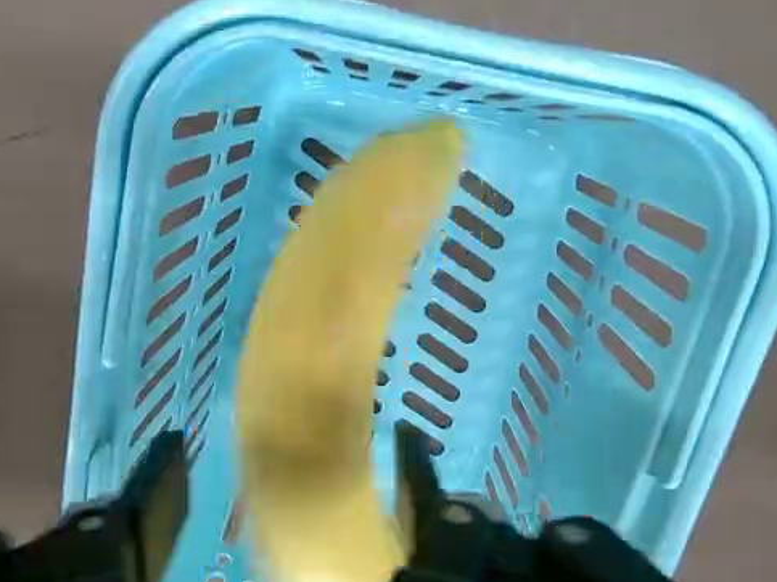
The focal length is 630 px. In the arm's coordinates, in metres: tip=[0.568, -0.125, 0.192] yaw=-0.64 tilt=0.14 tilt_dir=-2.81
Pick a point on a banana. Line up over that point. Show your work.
Banana: pixel (328, 544)
Spot straight below the gripper: (301, 422)
Offset right in the picture: about 0.008 m
Offset up in the picture: about -0.026 m
Picture right, in the arm's axes = (cos(yaw), sin(yaw)) = (cos(-0.64), sin(-0.64)) = (0.802, -0.597)
Picture up, in the arm's axes = (-sin(yaw), cos(yaw)) = (0.597, 0.802)
Move = offset right * picture right + offset up * picture up = 0.008 * (0.802, -0.597) + (-0.026) * (0.597, 0.802) = (-0.009, -0.026) m
Target = tip + move = (0.568, -0.125) + (-0.009, -0.026) = (0.559, -0.151) m
Length of the move = sqrt((-0.009)^2 + (-0.026)^2) = 0.028 m
Lined up to begin with (within 0.02 m)? 0.028 >= 0.02, so no
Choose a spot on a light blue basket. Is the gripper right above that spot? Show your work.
Light blue basket: pixel (589, 315)
Spot straight below the gripper: (301, 422)
Offset right in the picture: about 0.109 m
Offset up in the picture: about -0.004 m
Picture right, in the arm's axes = (cos(yaw), sin(yaw)) = (cos(-0.64), sin(-0.64)) = (0.802, -0.597)
Picture up, in the arm's axes = (-sin(yaw), cos(yaw)) = (0.597, 0.802)
Move = offset right * picture right + offset up * picture up = 0.109 * (0.802, -0.597) + (-0.004) * (0.597, 0.802) = (0.085, -0.068) m
Target = tip + move = (0.568, -0.125) + (0.085, -0.068) = (0.653, -0.193) m
Length of the move = sqrt(0.085^2 + (-0.068)^2) = 0.109 m
Lined up (within 0.02 m)? 0.109 >= 0.02, so no
